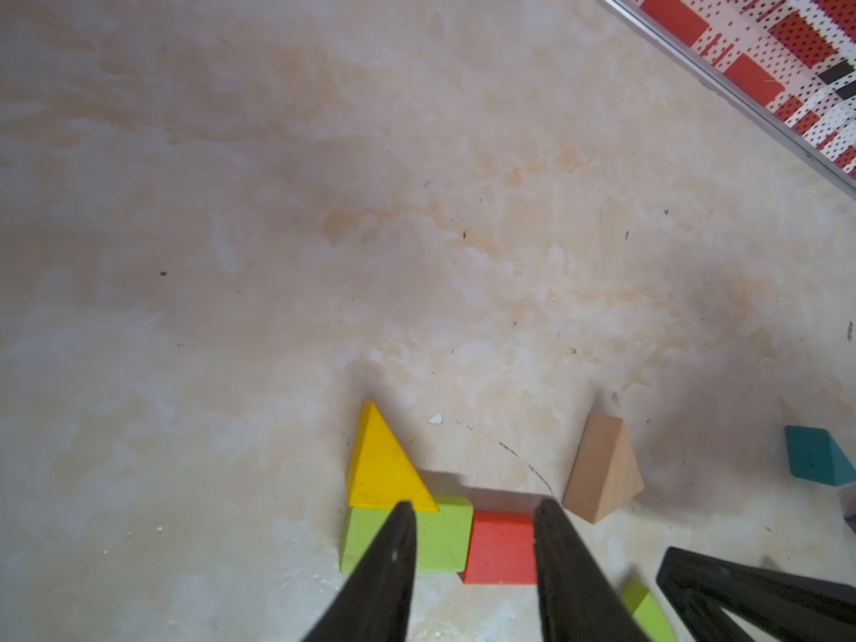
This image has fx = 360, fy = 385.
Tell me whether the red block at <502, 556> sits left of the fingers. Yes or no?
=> no
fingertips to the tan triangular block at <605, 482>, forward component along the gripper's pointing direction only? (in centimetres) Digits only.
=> 8.2
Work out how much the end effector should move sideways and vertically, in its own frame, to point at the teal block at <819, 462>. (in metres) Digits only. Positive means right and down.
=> 0.276, 0.138
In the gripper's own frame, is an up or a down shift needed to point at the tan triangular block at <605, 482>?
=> down
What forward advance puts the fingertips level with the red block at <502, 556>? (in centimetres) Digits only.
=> 5.3
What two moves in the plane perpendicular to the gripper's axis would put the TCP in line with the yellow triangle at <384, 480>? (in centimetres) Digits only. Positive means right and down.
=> -3.9, 4.2
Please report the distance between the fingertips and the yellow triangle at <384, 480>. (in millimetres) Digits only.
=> 75
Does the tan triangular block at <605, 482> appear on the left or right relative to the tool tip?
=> right
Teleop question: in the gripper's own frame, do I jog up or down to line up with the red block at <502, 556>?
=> down
